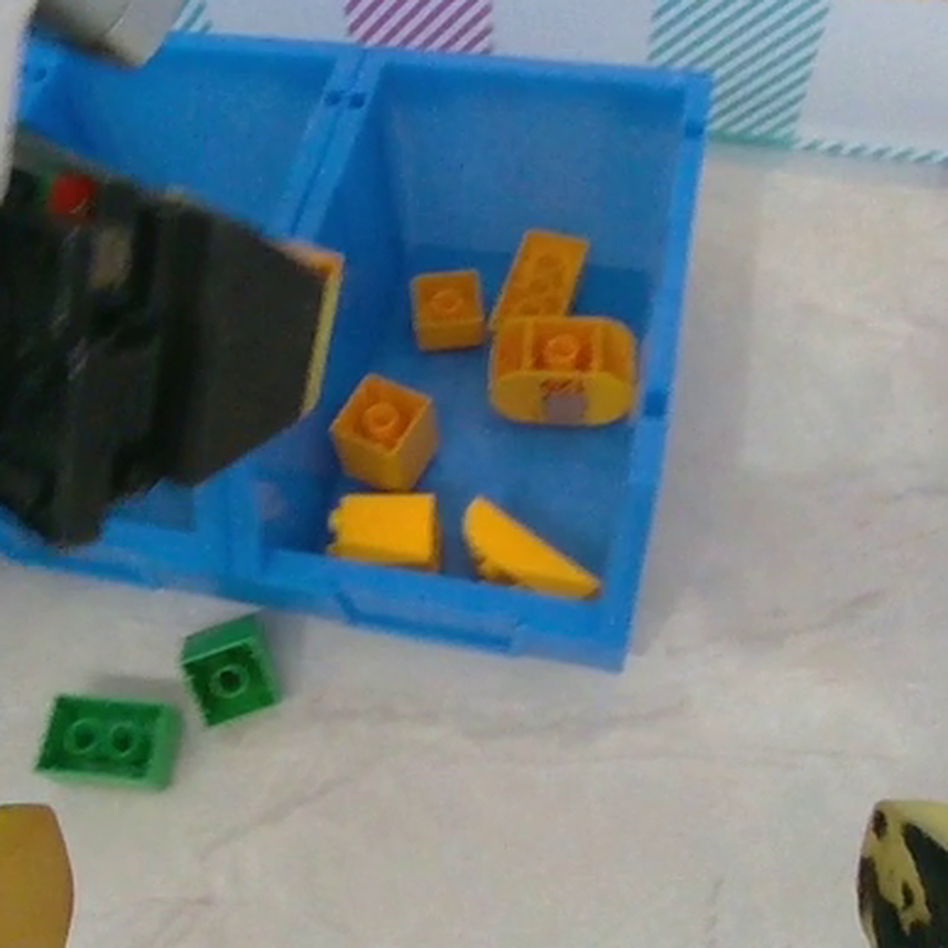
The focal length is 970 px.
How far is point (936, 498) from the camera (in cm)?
42.3
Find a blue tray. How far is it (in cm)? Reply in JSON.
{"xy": [412, 162], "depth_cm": 46.2}
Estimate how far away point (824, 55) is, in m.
0.507
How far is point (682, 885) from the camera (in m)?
0.354
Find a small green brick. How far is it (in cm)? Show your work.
Position in the image: (106, 743)
Endpoints: (45, 735), (177, 749)
Span in the image = sqrt((177 - 45)**2 + (749 - 735)**2) = 133 px
True span ~ 5.3 cm
Distance from the camera = focal length * true span / span in the image = 970 * 5.3 / 133 = 38.7 cm
